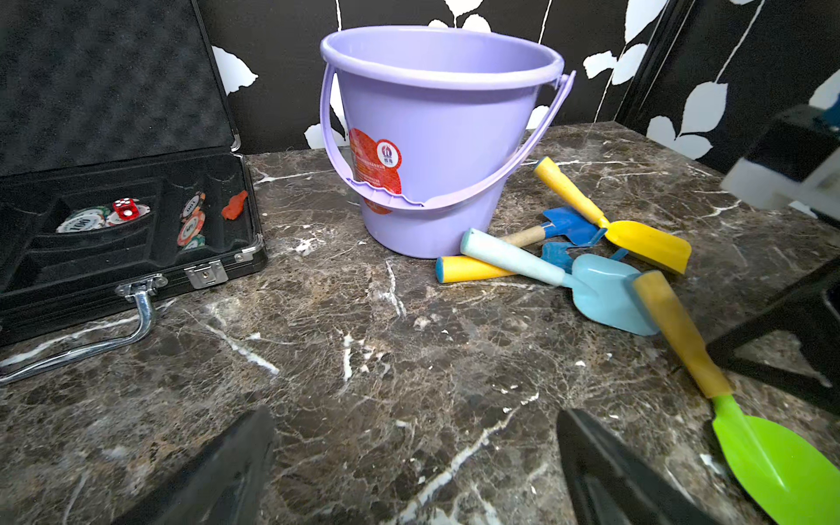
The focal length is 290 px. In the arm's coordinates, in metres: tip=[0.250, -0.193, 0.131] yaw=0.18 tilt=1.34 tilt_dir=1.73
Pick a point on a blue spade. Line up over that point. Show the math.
Blue spade: pixel (570, 225)
Where the gripper would land: (398, 513)
Error right in the image: about 0.208 m
Error up in the image: about 0.264 m
Image right, in the arm's axes = (cos(yaw), sin(yaw)) = (cos(0.18), sin(0.18)) = (0.984, 0.179)
Image up, in the arm's axes = (-sin(yaw), cos(yaw)) = (-0.179, 0.984)
Move = error right * image right + error up * image up = 0.208 * (0.984, 0.179) + 0.264 * (-0.179, 0.984) = (0.157, 0.297) m
Goal = tip + move = (0.250, -0.193) + (0.157, 0.297) = (0.407, 0.104) m
Distance to move = sqrt(0.157^2 + 0.297^2) = 0.336 m
Lined up before moving (within 0.02 m)? 0.336 >= 0.02, so no
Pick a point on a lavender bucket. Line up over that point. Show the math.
Lavender bucket: pixel (455, 136)
Where the gripper would land: (398, 513)
Error right in the image: about 0.031 m
Error up in the image: about 0.183 m
Image right, in the arm's axes = (cos(yaw), sin(yaw)) = (cos(0.18), sin(0.18)) = (0.984, 0.179)
Image up, in the arm's axes = (-sin(yaw), cos(yaw)) = (-0.179, 0.984)
Move = error right * image right + error up * image up = 0.031 * (0.984, 0.179) + 0.183 * (-0.179, 0.984) = (-0.002, 0.186) m
Goal = tip + move = (0.250, -0.193) + (-0.002, 0.186) = (0.248, -0.007) m
Distance to move = sqrt((-0.002)^2 + 0.186^2) = 0.186 m
Lined up before moving (within 0.02 m)? 0.186 >= 0.02, so no
